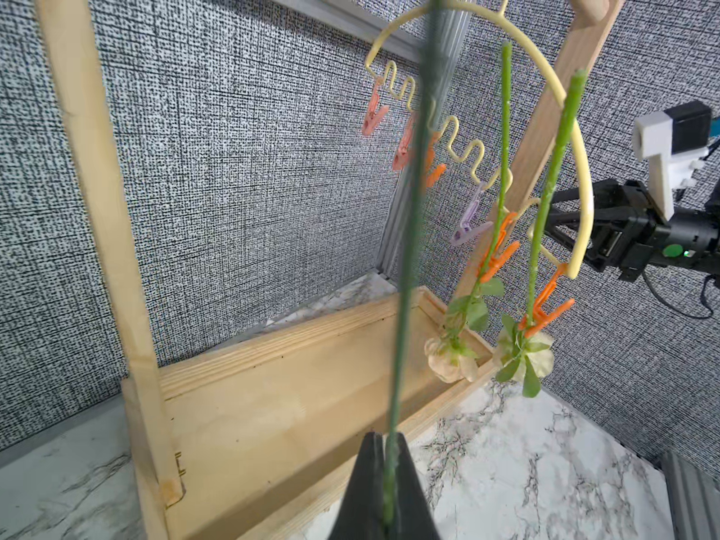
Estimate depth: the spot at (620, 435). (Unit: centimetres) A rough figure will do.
58 cm.
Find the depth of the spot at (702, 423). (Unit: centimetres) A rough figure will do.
Roughly 49 cm.
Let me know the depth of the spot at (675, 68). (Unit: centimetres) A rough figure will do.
Estimated at 42 cm.
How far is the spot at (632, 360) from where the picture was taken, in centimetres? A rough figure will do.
I'd estimate 54 cm.
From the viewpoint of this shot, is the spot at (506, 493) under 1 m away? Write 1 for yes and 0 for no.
1
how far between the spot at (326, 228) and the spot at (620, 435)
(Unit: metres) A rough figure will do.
My estimate is 0.72 m.
